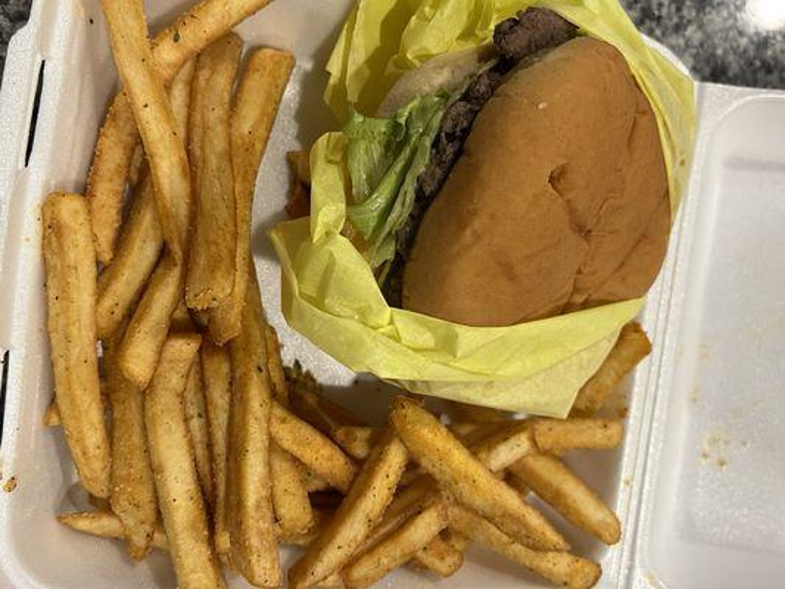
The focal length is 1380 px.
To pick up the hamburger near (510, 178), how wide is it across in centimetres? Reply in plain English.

About 10.6 centimetres.

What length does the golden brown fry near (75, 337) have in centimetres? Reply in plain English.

9.9 centimetres or so.

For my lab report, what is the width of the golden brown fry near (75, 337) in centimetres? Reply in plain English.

I'd put it at 1.5 centimetres.

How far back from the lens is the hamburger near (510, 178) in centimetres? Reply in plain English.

Somewhere near 42.4 centimetres.

